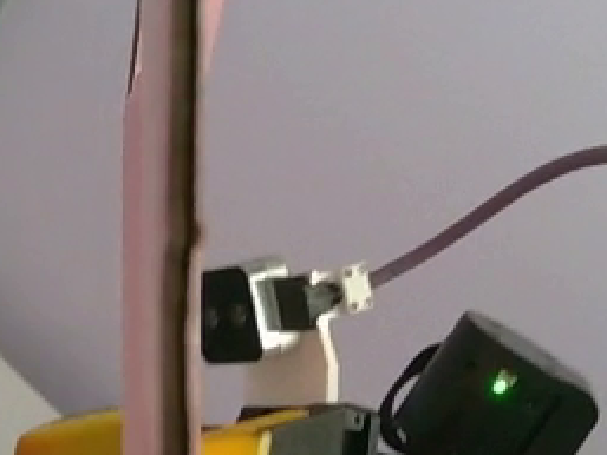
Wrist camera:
[request] Can you tell how far the surface at 88,55 is from the camera (millimetres)? Number only.
[reply] 818
[request] If I'm looking through this camera, how far away is the surface at 338,74 (millimetres)? Number only.
[reply] 756
[request] distance from the surface at 88,55 to the surface at 303,218 (millimetres)? Number only.
[reply] 242
[request] dist the surface at 416,225 to the surface at 338,74 (millimetres)? Number only.
[reply] 133
[request] Could you work out the distance between the surface at 369,208 and the surface at 508,293 (millimetres)? Number only.
[reply] 124
[request] How much distance separates the camera from the surface at 369,208 (millimetres)? Number only.
[reply] 752
